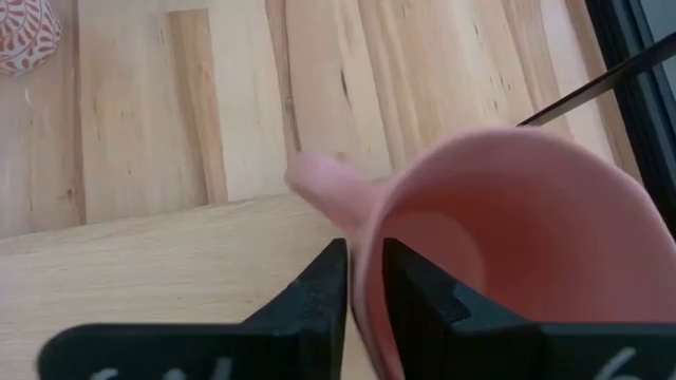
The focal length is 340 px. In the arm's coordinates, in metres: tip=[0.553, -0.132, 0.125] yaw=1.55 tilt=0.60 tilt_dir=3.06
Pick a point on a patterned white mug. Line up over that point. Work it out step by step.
Patterned white mug: pixel (29, 21)
Spot straight below the gripper: (369, 250)
Gap right in the picture ≈ -0.209 m
Gap up in the picture ≈ 0.153 m
Picture right, in the arm's axes = (cos(yaw), sin(yaw)) = (cos(1.55), sin(1.55)) = (0.021, 1.000)
Picture up, in the arm's axes = (-sin(yaw), cos(yaw)) = (-1.000, 0.021)
Move = gap right × picture right + gap up × picture up = -0.209 × (0.021, 1.000) + 0.153 × (-1.000, 0.021) = (-0.157, -0.206) m
New position = tip + move = (0.553, -0.132) + (-0.157, -0.206) = (0.396, -0.338) m
Length of the move = √((-0.157)² + (-0.206)²) = 0.259 m
Already lined up (within 0.02 m)? 0.259 ≥ 0.02, so no
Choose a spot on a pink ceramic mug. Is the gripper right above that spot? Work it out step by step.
Pink ceramic mug: pixel (524, 215)
Spot straight below the gripper: (369, 250)
Gap right in the picture ≈ 0.057 m
Gap up in the picture ≈ 0.013 m
Picture right, in the arm's axes = (cos(yaw), sin(yaw)) = (cos(1.55), sin(1.55)) = (0.021, 1.000)
Picture up, in the arm's axes = (-sin(yaw), cos(yaw)) = (-1.000, 0.021)
Move = gap right × picture right + gap up × picture up = 0.057 × (0.021, 1.000) + 0.013 × (-1.000, 0.021) = (-0.012, 0.057) m
New position = tip + move = (0.553, -0.132) + (-0.012, 0.057) = (0.541, -0.075) m
Length of the move = √((-0.012)² + 0.057²) = 0.058 m
Lined up (within 0.02 m)? 0.058 ≥ 0.02, so no
